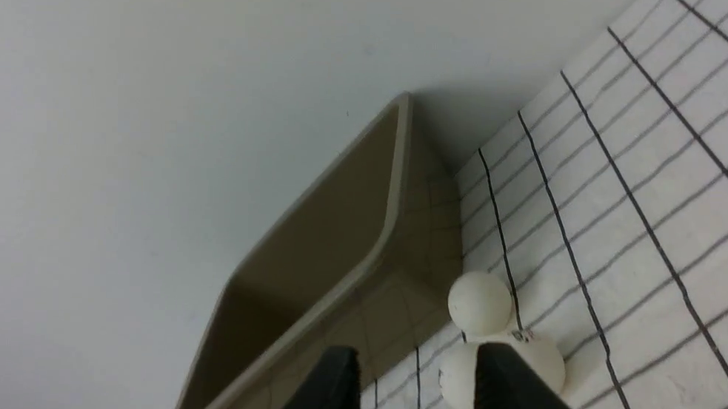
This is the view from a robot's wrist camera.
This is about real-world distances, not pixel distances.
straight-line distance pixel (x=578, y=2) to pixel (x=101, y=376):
64 centimetres
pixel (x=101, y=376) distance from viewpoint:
78 centimetres
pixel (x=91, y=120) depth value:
63 centimetres
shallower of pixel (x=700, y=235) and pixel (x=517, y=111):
Pixel (x=700, y=235)
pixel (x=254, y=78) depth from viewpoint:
60 centimetres
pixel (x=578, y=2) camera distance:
54 centimetres
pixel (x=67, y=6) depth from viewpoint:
57 centimetres
